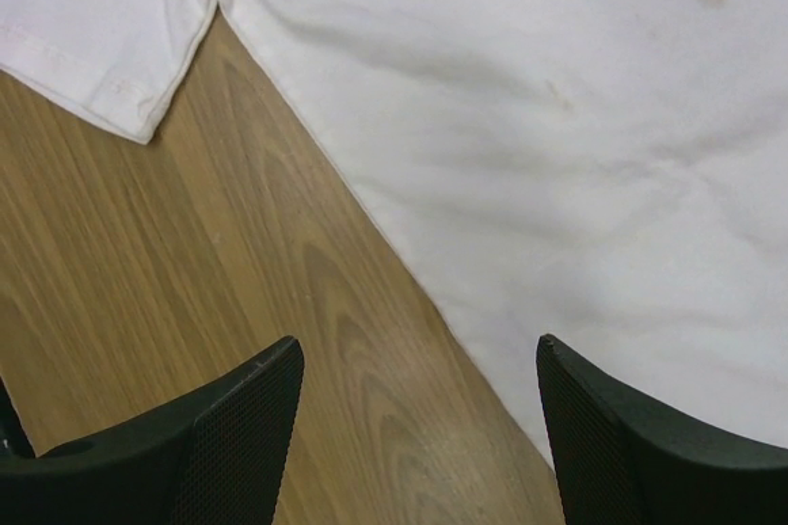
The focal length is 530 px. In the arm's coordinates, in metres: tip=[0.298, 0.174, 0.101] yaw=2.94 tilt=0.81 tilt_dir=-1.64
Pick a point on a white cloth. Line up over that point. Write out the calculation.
White cloth: at (604, 147)
Where the gripper would land: (451, 308)
Offset right in the picture ~ 0.065 m
Offset up in the picture ~ 0.067 m
Picture right, in the arm's axes = (cos(yaw), sin(yaw)) = (cos(2.94), sin(2.94)) = (-0.980, 0.200)
Picture up, in the arm's axes = (-sin(yaw), cos(yaw)) = (-0.200, -0.980)
Move = offset right * picture right + offset up * picture up = 0.065 * (-0.980, 0.200) + 0.067 * (-0.200, -0.980) = (-0.077, -0.053) m
Target = tip + move = (0.298, 0.174) + (-0.077, -0.053) = (0.221, 0.121) m
Length of the move = sqrt((-0.077)**2 + (-0.053)**2) = 0.093 m
Already lined up (within 0.02 m)? 0.093 >= 0.02, so no
